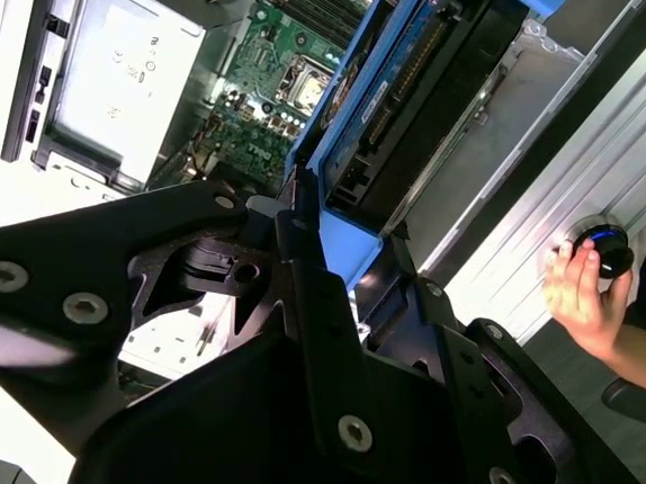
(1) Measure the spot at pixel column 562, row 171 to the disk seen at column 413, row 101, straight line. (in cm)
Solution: 46.0 cm
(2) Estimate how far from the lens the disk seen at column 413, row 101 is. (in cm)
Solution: 13.3 cm
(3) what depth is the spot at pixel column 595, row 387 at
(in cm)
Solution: 175.7 cm
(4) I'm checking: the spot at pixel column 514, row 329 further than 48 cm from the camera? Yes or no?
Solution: yes
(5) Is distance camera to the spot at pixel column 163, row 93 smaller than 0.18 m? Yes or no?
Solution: no
